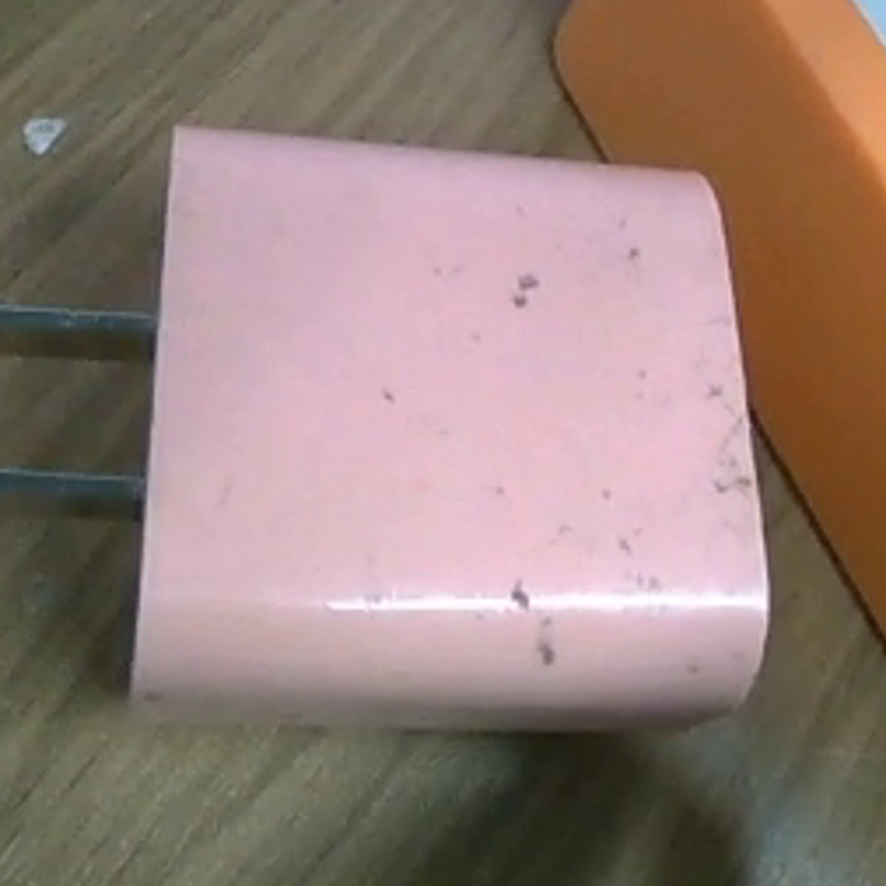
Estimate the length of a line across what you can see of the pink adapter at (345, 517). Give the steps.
Physical size ≈ 4.0 cm
Edges: (337, 723), (361, 146)
Size in the image = √((361 - 337)² + (723 - 146)²) = 577 px
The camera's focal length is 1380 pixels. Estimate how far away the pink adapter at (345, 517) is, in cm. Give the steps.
Distance = focal length · physical size / size in the image = 1380 · 4.0 / 577 = 9.6 cm
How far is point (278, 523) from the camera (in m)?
0.087
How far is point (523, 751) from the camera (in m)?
0.110
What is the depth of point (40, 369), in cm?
11.6
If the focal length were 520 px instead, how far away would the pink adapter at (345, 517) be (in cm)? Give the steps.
Distance = focal length · physical size / size in the image = 520 · 4.0 / 577 = 3.6 cm
